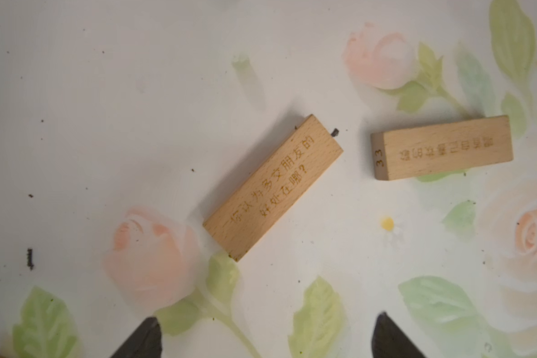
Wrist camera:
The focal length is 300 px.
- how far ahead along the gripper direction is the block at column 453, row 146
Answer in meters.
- Looking down the gripper's axis, the fingertips are behind the block at column 453, row 146 by 0.088 meters.
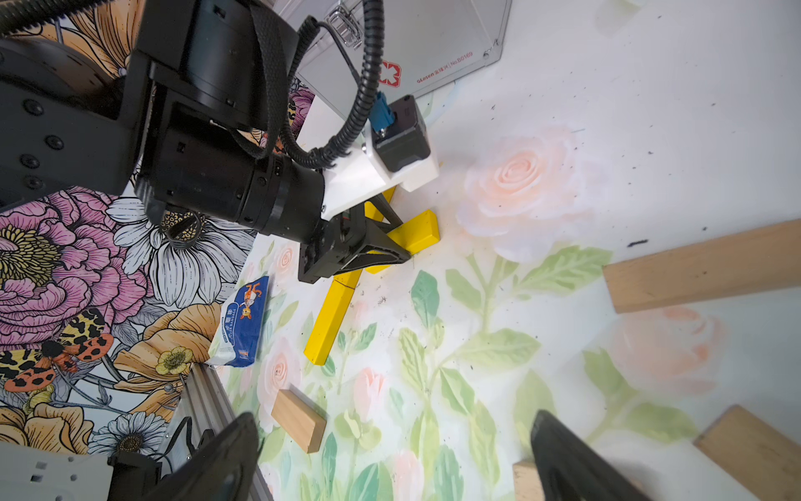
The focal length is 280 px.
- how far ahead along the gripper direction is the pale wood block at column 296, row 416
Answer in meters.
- Looking down the gripper's axis, the fingertips are behind the pale wood block at column 296, row 416 by 0.145 meters.
